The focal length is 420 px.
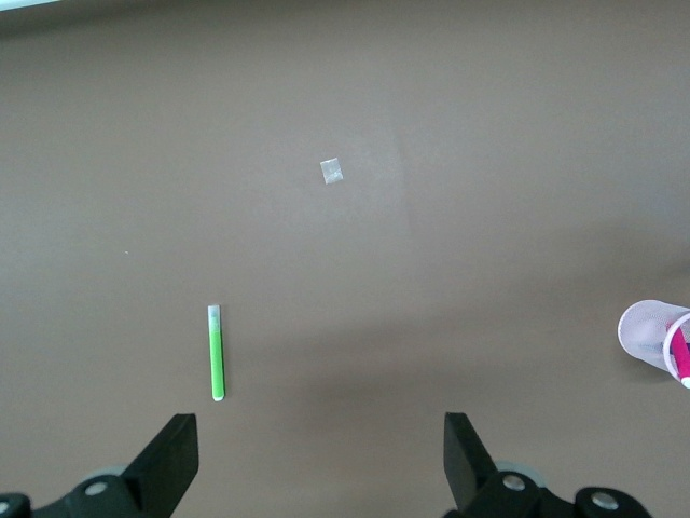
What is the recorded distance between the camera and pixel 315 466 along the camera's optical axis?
0.58 meters

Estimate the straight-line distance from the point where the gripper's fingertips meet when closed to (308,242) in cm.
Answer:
41.3

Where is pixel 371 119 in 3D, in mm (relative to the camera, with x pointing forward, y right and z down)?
(550, 30, -190)

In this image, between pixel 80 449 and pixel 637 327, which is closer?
pixel 637 327

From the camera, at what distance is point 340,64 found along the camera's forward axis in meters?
0.55

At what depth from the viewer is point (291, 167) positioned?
1.832 ft

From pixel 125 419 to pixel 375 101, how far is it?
56.2cm

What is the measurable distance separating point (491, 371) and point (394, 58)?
0.44 m

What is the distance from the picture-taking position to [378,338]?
0.57 metres

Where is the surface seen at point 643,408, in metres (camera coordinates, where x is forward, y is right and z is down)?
(0.560, 0.399, 0.196)

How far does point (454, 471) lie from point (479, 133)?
1.619 ft

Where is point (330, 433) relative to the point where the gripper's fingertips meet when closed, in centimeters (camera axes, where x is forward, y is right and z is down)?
(41.6, -1.5, 17.4)

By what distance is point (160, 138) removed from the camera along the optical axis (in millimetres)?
563

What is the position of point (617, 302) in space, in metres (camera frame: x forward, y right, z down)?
(0.552, 0.358, 0.052)

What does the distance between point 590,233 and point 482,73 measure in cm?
25.3

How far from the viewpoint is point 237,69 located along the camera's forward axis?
0.55 m

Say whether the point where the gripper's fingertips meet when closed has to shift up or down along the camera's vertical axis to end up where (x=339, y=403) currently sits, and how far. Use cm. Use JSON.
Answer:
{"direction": "down", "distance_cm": 13.0}

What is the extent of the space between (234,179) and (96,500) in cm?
50.3

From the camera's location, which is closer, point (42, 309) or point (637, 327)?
point (637, 327)

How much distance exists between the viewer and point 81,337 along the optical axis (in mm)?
587

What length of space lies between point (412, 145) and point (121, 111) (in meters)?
0.40

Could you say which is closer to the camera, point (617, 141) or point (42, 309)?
point (617, 141)

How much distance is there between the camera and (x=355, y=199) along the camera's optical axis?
1.831ft

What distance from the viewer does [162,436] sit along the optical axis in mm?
131

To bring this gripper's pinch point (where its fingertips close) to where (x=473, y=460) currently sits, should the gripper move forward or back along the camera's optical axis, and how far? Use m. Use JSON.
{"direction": "back", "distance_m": 0.048}
